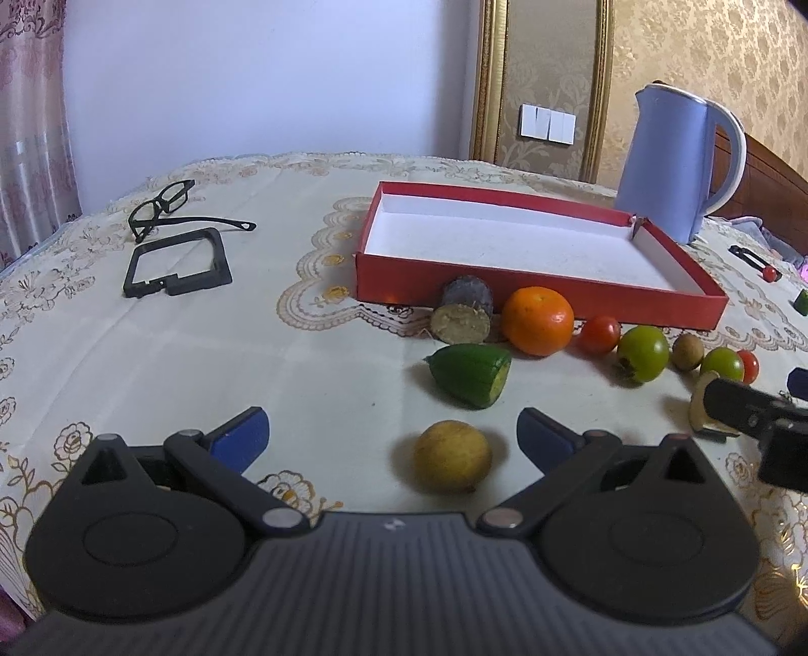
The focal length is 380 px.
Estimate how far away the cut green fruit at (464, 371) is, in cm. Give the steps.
Real size ≈ 2.6 cm
Opposite edges: (456, 397), (474, 344)
Size in the image = √((474 - 456)² + (397 - 344)²) = 56 px
Distance = focal length × real size / size in the image = 380 × 2.6 / 56 = 17.6 cm
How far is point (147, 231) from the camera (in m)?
0.341
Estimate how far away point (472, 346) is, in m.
0.174
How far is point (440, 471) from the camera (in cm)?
12.8
